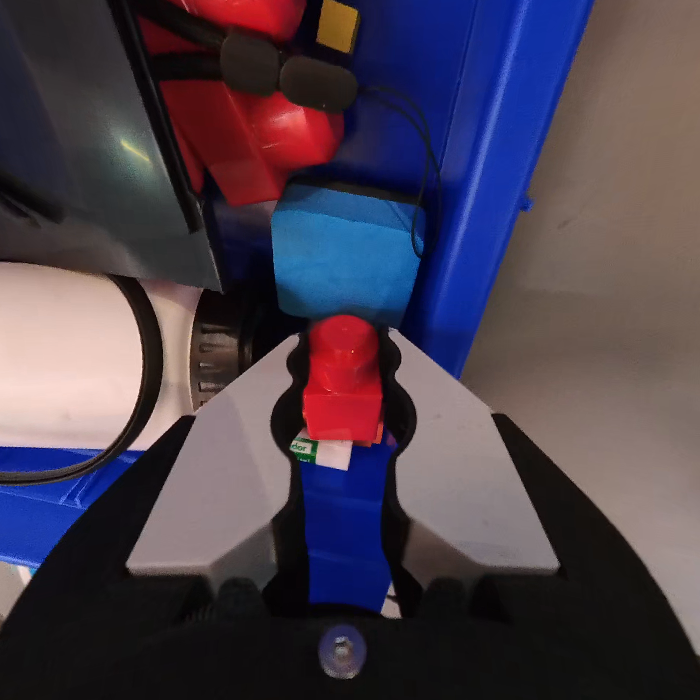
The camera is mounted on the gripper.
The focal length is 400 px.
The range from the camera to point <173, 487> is 0.073m.
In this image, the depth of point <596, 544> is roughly 0.064m.
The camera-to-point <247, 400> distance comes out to 0.097m.
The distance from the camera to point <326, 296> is 0.147m.
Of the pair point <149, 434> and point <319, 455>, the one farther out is point <319, 455>.
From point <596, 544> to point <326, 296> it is 0.110m.
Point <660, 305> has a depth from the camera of 0.164m.
